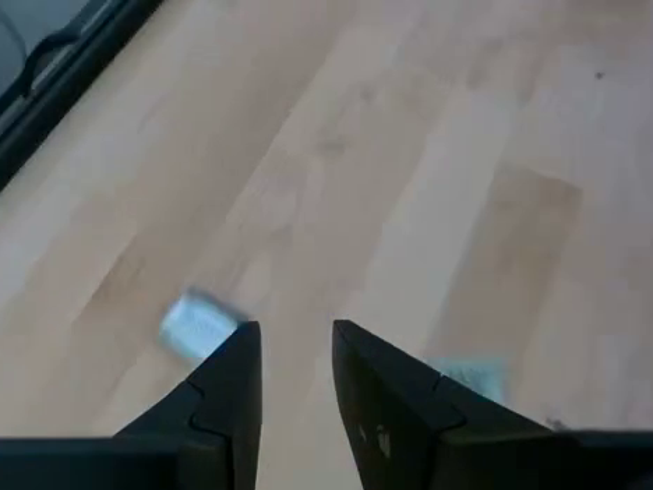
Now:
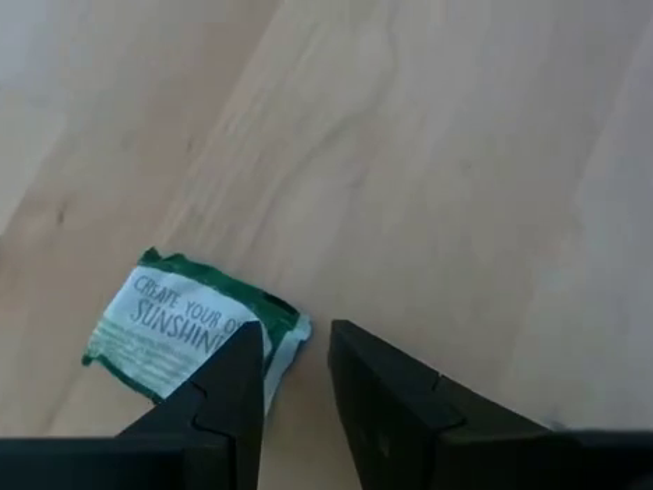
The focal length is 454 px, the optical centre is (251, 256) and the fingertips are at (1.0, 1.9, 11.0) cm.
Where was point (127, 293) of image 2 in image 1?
[173, 307]
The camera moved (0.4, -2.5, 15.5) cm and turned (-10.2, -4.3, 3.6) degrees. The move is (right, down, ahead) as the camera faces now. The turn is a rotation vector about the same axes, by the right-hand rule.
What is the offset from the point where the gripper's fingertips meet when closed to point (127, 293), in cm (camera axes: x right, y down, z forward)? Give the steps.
Match in image 1: (173, 307)
Lens distortion: small
With the camera's turn undone = (173, 307) rotated by (10.2, 4.3, -3.6) degrees = (209, 229)
Shift in x = 209 - 127 = 82 px
Pixels from centre = 209 - 251 = -42 px
Depth = (focal length * move right - pixels from centre * move ahead) / shift = (454 * 0.4 - (-42) * 15.5) / 82 = (181.6 - (-651)) / 82 = 832.6 / 82 = 10.2 cm
Right of the camera = (x - centre x) * depth / focal length = (127 - 251) * 10.2 / 454 = -2.8 cm
Down from the camera = (y - centre y) * depth / focal length = (293 - 256) * 10.2 / 454 = 0.8 cm
From the fingertips = (right, down, depth) - fingertips = (-2.8, 0.8, 10.2) - (1.0, 1.9, 11.0) = (-3.8, -1.1, -0.8) cm
Between the fingers? maybe
